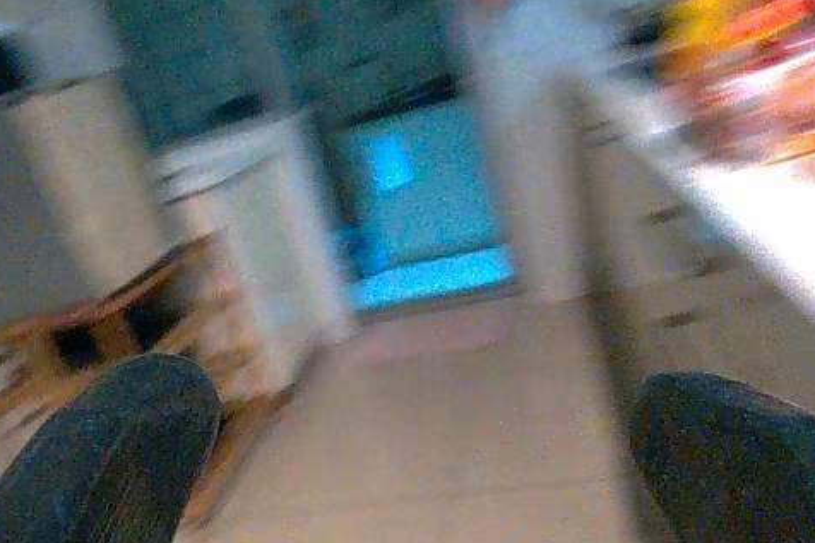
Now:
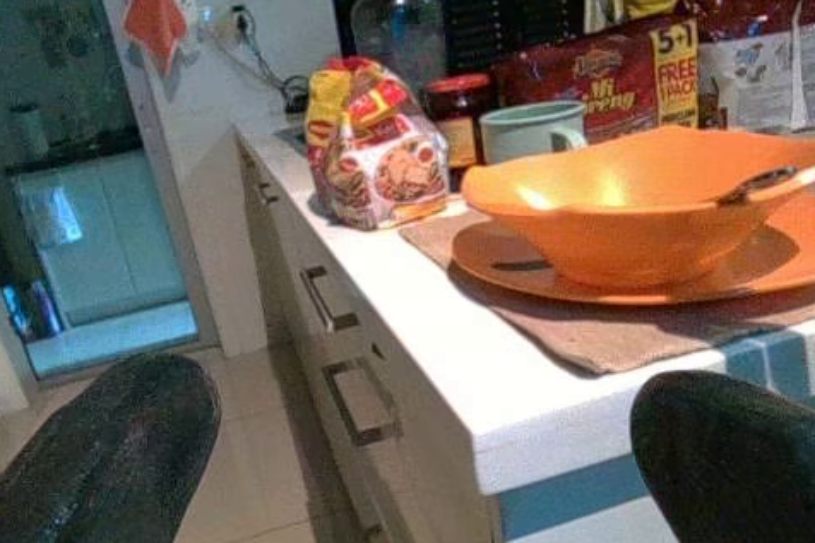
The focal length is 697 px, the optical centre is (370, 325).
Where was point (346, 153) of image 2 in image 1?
[723, 80]
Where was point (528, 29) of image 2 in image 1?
out of view
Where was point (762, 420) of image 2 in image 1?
on the gripper
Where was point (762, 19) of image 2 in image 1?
out of view
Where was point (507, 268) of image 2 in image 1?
out of view
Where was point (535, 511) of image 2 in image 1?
out of view
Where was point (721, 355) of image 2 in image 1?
out of view
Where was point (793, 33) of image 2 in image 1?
out of view
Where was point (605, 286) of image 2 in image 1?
out of view
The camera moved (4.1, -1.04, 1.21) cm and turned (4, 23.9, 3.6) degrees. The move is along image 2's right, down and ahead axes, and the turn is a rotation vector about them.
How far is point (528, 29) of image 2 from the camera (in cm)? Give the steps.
Match in image 1: out of view, so can't triangulate
Depth by eye ≈ 80.7 cm
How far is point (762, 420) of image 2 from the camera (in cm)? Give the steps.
Match in image 1: it moves with the camera, so can't triangulate
Depth by eye ≈ 7.7 cm
